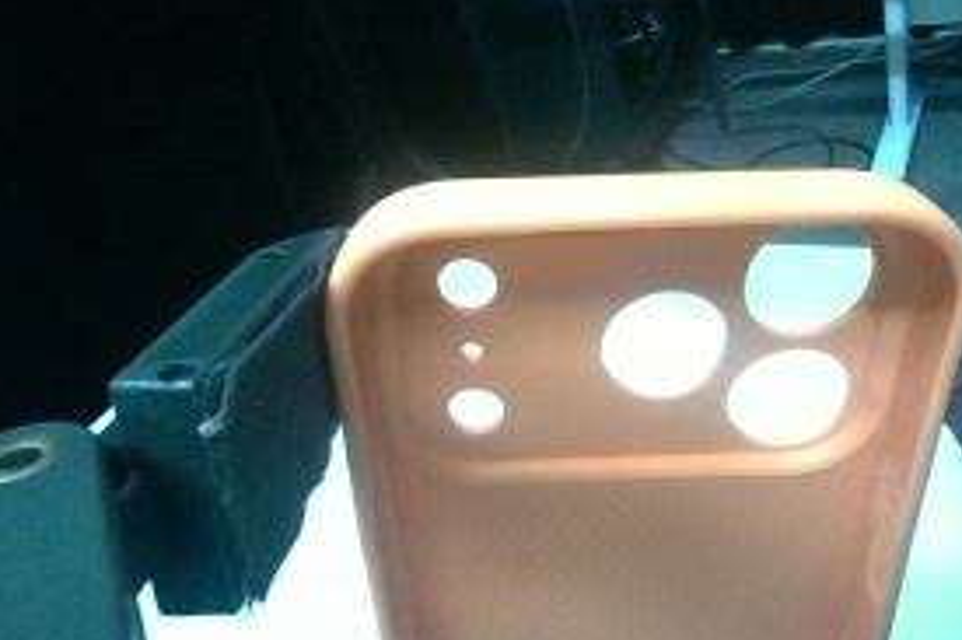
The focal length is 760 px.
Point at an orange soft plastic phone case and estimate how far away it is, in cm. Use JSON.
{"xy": [606, 519], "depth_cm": 9.9}
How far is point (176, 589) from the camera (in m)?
0.071
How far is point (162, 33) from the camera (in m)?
1.257
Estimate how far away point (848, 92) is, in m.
1.911
